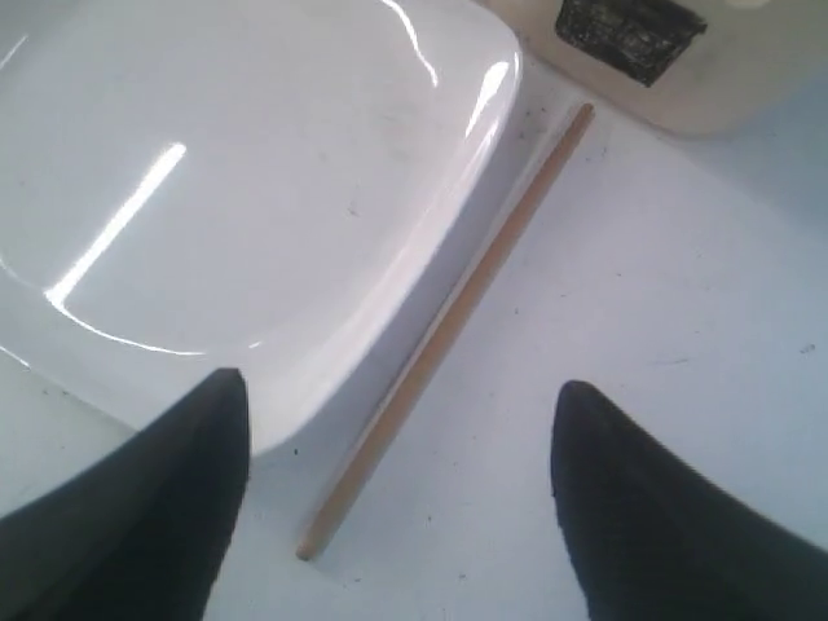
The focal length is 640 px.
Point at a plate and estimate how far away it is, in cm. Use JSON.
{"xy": [233, 194], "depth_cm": 28.4}
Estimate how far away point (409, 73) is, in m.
0.312
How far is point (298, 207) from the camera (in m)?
0.284
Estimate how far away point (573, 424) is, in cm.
10.9
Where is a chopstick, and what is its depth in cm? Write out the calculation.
Location: (445, 329)
Edge pixels: (302, 558), (585, 105)
Size in the image = sqrt((585 - 302)^2 + (558 - 105)^2) = 534 px
Physical size ≈ 23.6 cm
Distance from the camera = focal length * physical size / size in the image = 640 * 23.6 / 534 = 28.3 cm
